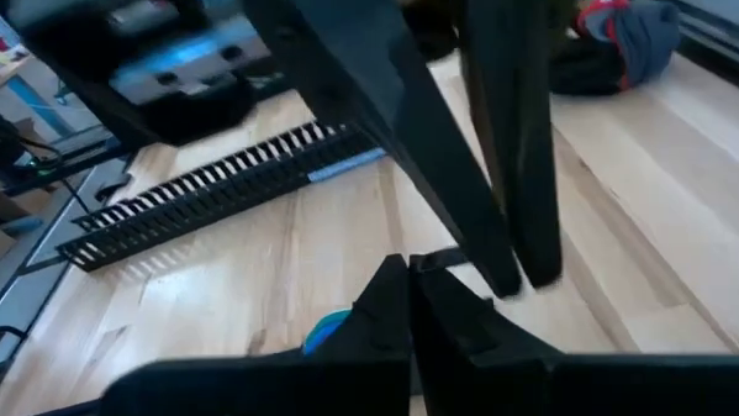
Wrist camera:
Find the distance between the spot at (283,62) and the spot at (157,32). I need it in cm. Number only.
4.2
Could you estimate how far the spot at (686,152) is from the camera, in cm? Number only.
30.2
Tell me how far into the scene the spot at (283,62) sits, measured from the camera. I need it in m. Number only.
0.098
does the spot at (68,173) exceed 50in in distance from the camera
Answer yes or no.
No
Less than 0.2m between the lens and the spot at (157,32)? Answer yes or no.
Yes
